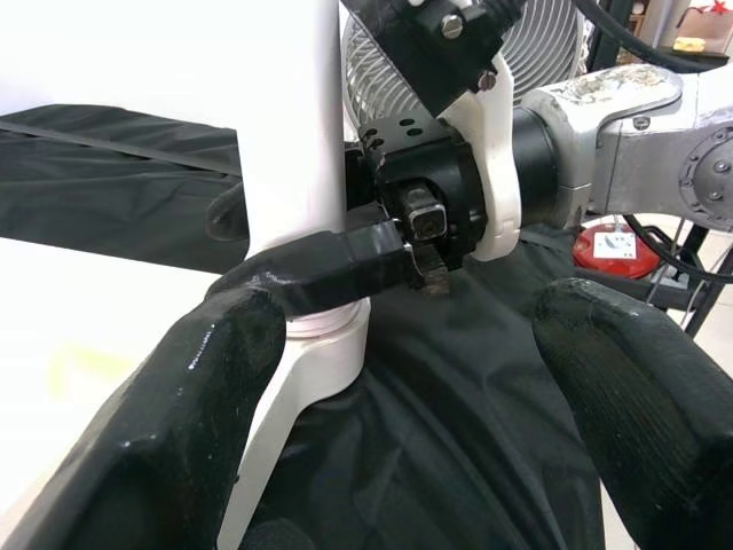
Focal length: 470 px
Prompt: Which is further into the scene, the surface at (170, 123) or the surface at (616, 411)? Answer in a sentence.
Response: Of the surface at (170, 123) and the surface at (616, 411), the more remote from the camera is the surface at (170, 123).

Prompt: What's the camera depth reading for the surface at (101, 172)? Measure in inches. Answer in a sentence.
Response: The surface at (101, 172) has a depth from the camera of 15.1 in.

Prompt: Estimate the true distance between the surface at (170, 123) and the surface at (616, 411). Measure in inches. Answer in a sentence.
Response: Measured in 3D, the distance from the surface at (170, 123) to the surface at (616, 411) is 21.5 in.

